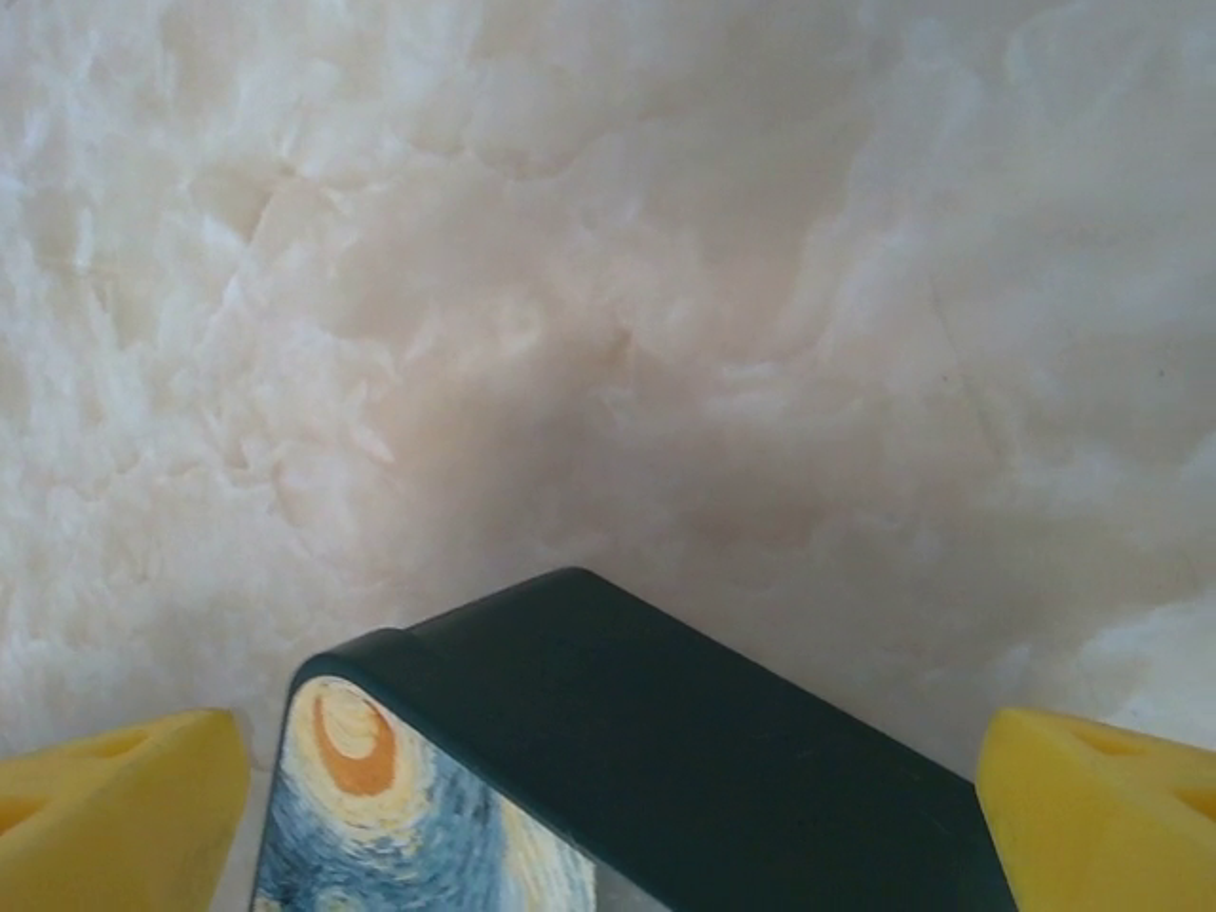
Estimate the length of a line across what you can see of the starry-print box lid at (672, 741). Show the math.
Real span ~ 11.8 cm
Edges: (282, 741), (895, 741)
Span in pixels = 895 - 282 = 613 px
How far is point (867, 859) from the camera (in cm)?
11.2
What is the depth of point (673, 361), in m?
0.17
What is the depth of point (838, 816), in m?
0.12
